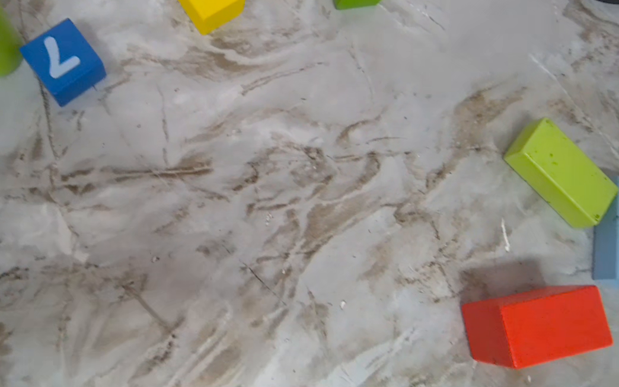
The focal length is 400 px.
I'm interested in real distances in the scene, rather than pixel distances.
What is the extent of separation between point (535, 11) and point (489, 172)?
0.119m

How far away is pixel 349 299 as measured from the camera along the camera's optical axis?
226mm

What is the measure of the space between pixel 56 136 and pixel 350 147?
165 millimetres

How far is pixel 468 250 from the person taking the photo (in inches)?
10.09

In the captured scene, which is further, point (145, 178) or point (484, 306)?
point (484, 306)

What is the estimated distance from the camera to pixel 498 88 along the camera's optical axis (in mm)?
290

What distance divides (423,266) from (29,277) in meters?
0.212

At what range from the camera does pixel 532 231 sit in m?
0.273

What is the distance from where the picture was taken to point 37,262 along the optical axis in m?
0.177

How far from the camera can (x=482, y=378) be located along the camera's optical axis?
0.788ft

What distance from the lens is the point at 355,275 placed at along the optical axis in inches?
9.05

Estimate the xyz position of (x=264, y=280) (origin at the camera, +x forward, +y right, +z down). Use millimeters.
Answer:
(213, -25, 44)

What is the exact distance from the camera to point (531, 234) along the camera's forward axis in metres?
0.273

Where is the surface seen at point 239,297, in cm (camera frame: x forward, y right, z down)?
(20.6, -3.8, 5.2)

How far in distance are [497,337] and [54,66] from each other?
0.260 m

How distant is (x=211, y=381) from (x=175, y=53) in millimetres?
169

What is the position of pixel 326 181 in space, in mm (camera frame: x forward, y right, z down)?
(237, 8, -5)

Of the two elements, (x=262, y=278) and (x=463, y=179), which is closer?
(x=262, y=278)

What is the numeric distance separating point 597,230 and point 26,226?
33.4 centimetres

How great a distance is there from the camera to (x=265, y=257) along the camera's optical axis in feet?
0.708

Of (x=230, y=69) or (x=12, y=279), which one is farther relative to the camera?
(x=230, y=69)

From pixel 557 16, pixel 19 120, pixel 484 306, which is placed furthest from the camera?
pixel 557 16

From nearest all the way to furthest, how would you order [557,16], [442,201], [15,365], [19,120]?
[15,365] < [19,120] < [442,201] < [557,16]
